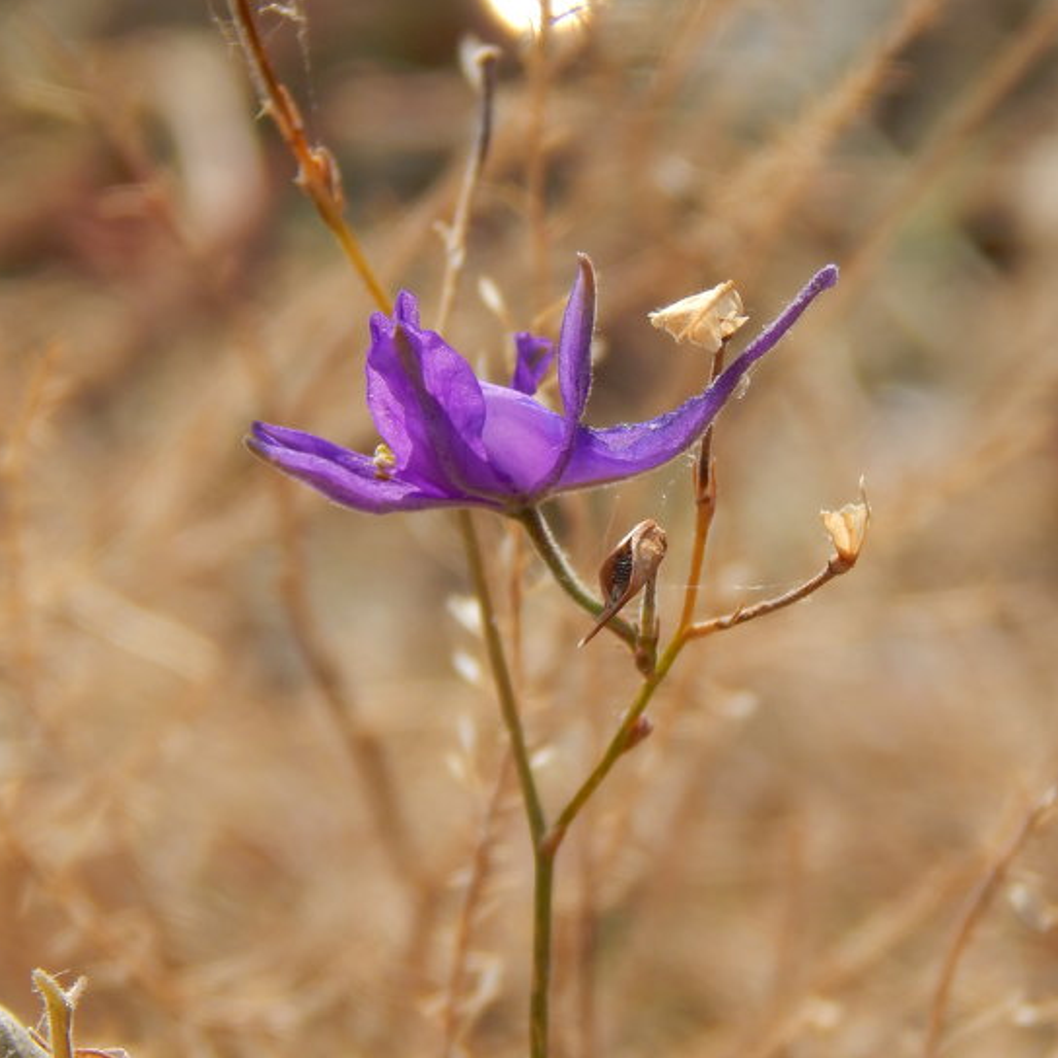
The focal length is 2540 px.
how far the purple flower at pixel <494, 421> from the dried flower husk at pixel <703, 317>
1) 5.1 cm 2) 10.7 cm 3) 2.4 cm 4) 1.1 cm
4)
how far away is point <611, 461> from point <531, 479>
0.4 cm
Is distance camera to the purple flower at pixel <494, 421> smaller than 20 cm?
1) Yes 2) No
1)
At what distance from the camera does point <531, 479> appear?
1) 2.7 cm 2) 12.3 cm 3) 4.5 cm 4) 7.4 cm
2)
